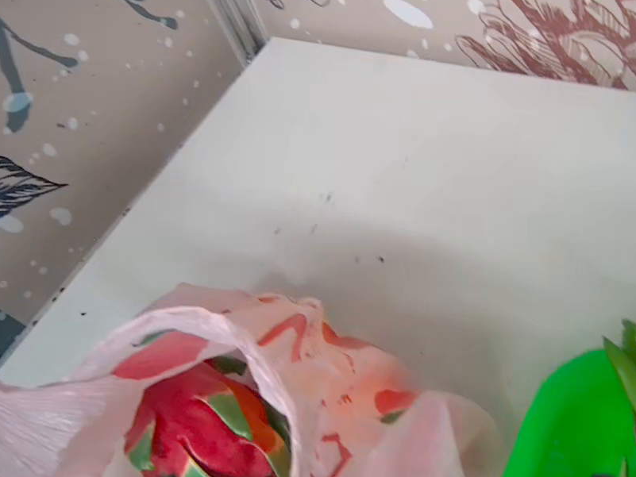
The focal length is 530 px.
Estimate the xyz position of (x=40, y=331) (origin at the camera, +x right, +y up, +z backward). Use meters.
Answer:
(-0.284, -0.088, -0.606)

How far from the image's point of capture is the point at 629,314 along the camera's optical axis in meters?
0.398

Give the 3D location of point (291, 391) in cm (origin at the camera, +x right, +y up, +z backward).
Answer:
(-1.0, -6.4, -25.0)

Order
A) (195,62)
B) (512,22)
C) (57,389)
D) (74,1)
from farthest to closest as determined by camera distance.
1. (195,62)
2. (74,1)
3. (512,22)
4. (57,389)

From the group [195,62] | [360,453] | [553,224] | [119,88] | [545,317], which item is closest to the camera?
[360,453]

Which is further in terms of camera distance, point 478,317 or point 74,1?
point 74,1

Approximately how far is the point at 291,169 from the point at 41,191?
290 mm

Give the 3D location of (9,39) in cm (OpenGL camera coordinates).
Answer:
(-31.3, 19.4, -58.3)

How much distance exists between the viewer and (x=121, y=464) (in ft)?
1.164

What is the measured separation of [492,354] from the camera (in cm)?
42.2

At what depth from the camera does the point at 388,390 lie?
1.153 feet

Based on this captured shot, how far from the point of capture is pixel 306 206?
1.888 feet

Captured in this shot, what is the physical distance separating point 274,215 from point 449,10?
0.295m

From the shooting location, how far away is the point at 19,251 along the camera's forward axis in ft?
2.150

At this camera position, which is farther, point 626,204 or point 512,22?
point 512,22

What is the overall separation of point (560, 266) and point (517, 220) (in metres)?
0.058

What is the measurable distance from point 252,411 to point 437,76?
408 millimetres

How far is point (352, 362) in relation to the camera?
346mm

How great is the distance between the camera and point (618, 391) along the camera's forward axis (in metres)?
0.298

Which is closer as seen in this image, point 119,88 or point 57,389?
point 57,389

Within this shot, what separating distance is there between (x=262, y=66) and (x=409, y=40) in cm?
21.0

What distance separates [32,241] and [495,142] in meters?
0.536

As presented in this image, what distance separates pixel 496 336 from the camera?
428 mm
